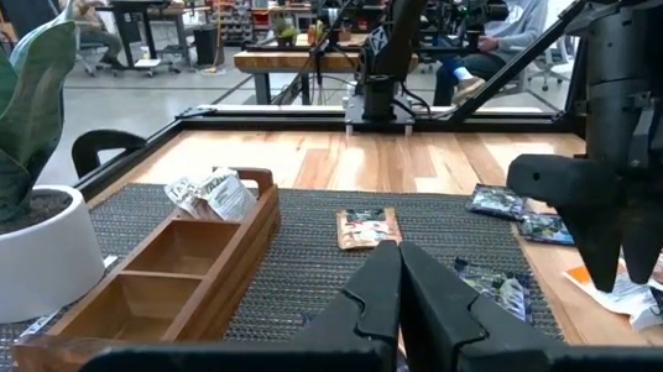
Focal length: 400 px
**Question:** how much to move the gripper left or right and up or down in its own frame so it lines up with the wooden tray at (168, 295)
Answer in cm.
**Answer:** 16.4 cm left / 12.3 cm down.

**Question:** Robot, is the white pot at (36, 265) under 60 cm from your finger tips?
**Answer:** Yes.

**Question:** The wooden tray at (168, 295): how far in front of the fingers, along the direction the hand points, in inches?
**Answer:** 6.5 in.

